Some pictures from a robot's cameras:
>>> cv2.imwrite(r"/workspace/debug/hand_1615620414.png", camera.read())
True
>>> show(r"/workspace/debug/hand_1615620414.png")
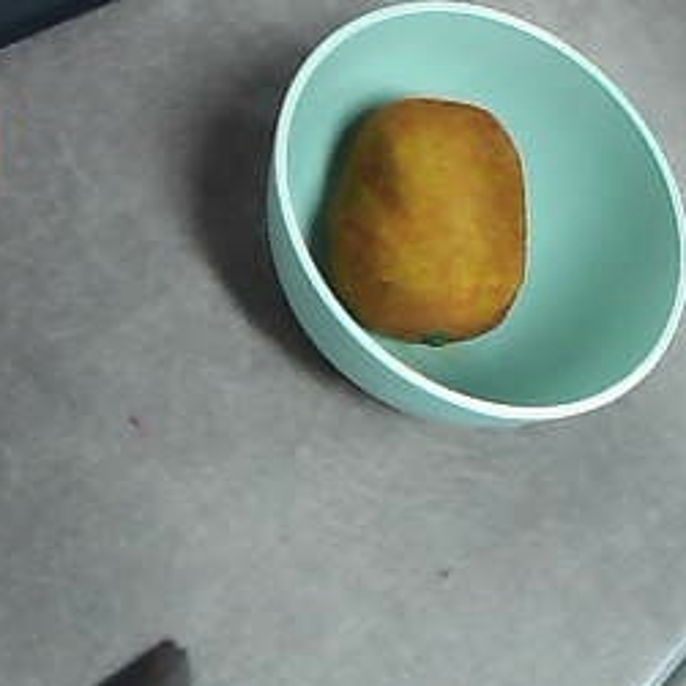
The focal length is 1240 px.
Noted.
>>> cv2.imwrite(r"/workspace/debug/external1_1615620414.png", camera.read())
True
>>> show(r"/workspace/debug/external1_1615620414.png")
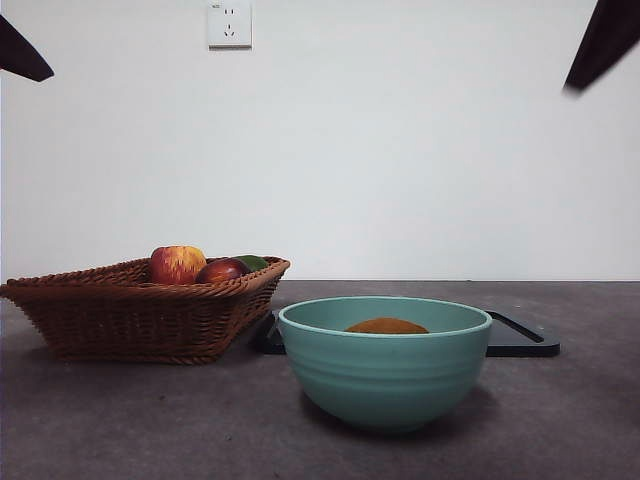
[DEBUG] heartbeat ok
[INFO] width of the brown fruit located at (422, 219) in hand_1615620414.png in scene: 55 millimeters
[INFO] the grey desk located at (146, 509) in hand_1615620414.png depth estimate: 311 millimeters
